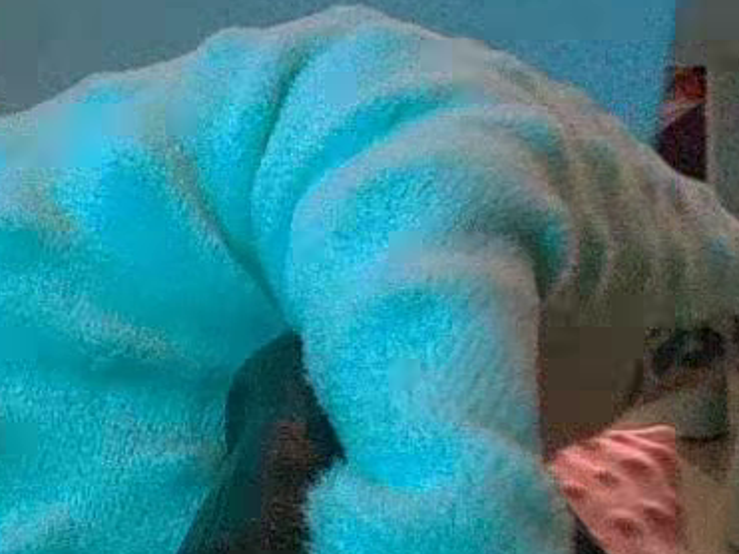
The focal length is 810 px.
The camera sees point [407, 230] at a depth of 69 millimetres.
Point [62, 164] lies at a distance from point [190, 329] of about 29 millimetres.
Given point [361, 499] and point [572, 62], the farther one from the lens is point [572, 62].
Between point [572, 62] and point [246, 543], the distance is 308 millimetres.
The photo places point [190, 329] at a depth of 100 millimetres.
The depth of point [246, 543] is 60 millimetres.
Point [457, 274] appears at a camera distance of 65 millimetres.
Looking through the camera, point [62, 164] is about 105 millimetres away.
